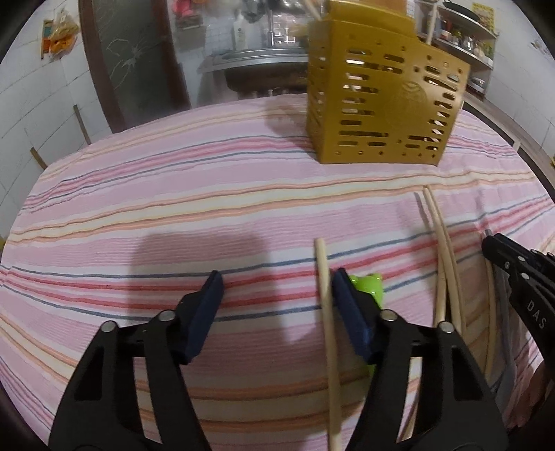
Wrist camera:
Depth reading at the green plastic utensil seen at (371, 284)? roughly 4.1 inches
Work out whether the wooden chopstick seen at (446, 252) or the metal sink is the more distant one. the metal sink
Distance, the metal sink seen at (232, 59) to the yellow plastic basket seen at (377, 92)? roughly 32.0 inches
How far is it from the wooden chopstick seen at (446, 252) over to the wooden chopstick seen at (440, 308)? roughly 1.7 inches
